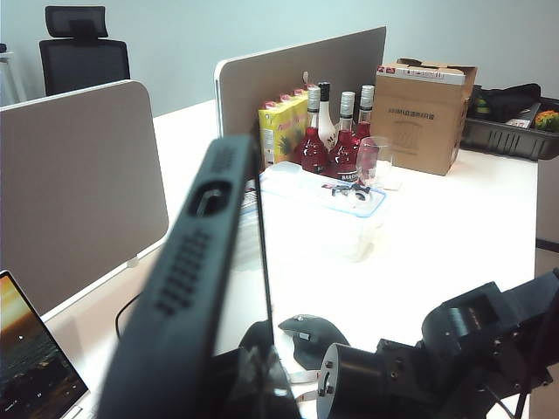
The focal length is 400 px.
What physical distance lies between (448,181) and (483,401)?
3.276ft

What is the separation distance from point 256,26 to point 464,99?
5.223 ft

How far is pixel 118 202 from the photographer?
28.19 inches

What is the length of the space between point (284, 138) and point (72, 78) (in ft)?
5.939

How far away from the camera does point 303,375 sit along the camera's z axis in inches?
22.59

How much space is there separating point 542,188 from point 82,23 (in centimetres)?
264.6

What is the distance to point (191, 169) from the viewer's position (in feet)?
3.999

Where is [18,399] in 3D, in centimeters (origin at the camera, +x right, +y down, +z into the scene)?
(-31.7, 22.3, 46.6)

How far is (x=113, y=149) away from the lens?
67.7cm

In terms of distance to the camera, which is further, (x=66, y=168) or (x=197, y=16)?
(x=197, y=16)

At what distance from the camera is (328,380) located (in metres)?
0.319

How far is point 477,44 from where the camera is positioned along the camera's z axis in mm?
1931

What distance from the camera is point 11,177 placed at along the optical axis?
0.544 metres

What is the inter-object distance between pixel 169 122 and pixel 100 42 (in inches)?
38.72

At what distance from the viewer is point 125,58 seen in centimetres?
226.8

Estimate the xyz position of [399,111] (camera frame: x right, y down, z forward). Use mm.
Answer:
(339, -299, 1195)

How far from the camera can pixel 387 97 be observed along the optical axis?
1196 millimetres

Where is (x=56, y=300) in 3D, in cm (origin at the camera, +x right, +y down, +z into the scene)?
(-38.2, 14.9, 66.0)

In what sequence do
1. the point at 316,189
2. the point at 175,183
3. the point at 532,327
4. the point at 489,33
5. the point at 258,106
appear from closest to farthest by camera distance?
1. the point at 532,327
2. the point at 316,189
3. the point at 258,106
4. the point at 175,183
5. the point at 489,33

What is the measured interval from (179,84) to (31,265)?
2.412 metres

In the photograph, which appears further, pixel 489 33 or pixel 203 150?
pixel 489 33

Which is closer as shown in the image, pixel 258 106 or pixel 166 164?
pixel 258 106

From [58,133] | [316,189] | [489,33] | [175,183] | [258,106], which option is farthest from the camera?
[489,33]
